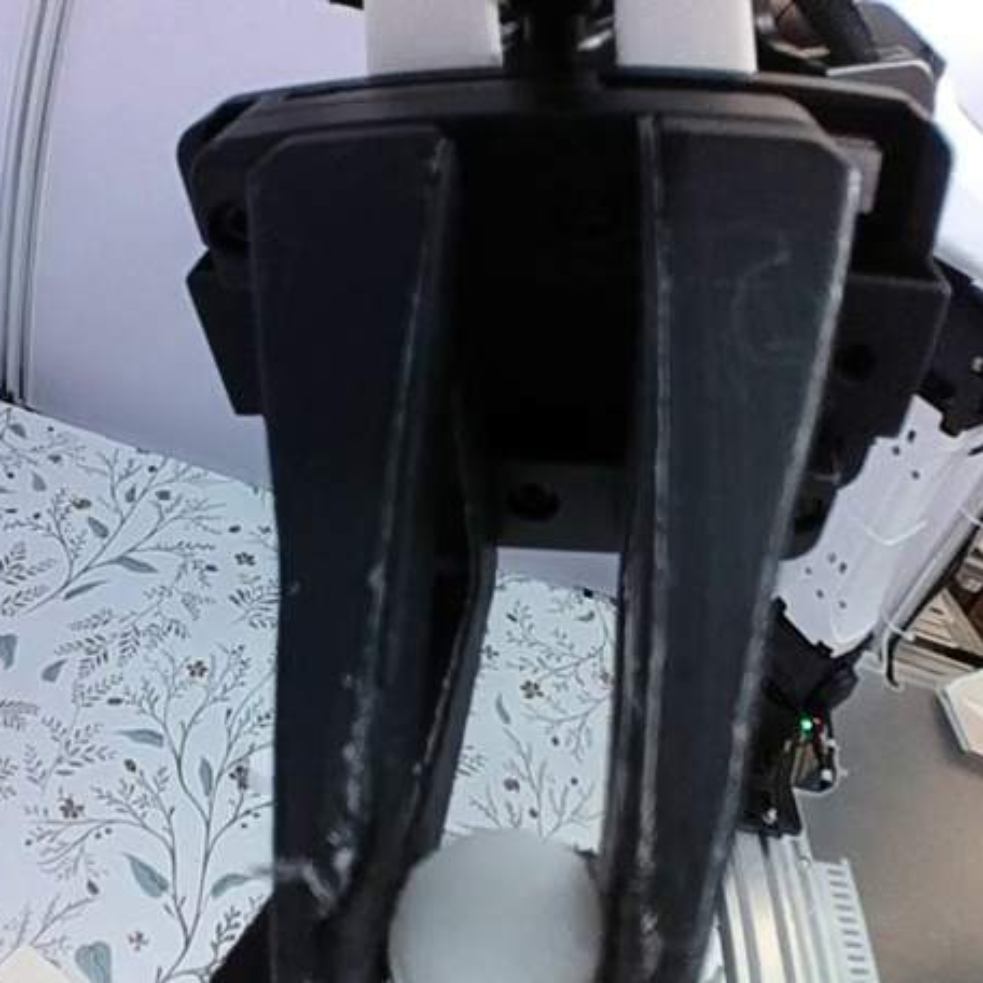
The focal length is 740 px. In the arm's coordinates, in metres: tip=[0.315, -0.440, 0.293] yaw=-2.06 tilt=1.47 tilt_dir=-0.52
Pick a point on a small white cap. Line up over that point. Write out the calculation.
Small white cap: pixel (529, 910)
Where the gripper would land: (447, 880)
Offset right in the picture: about -0.004 m
Offset up in the picture: about -0.024 m
Picture right, in the arm's axes = (cos(yaw), sin(yaw)) = (cos(-2.06), sin(-2.06)) = (-0.470, -0.883)
Picture up, in the arm's axes = (-sin(yaw), cos(yaw)) = (0.883, -0.470)
Move = offset right * picture right + offset up * picture up = -0.004 * (-0.470, -0.883) + (-0.024) * (0.883, -0.470) = (-0.019, 0.015) m
Goal = tip + move = (0.315, -0.440) + (-0.019, 0.015) = (0.296, -0.425) m
Length of the move = sqrt((-0.019)^2 + 0.015^2) = 0.024 m
Already lined up (within 0.02 m)? 0.024 >= 0.02, so no
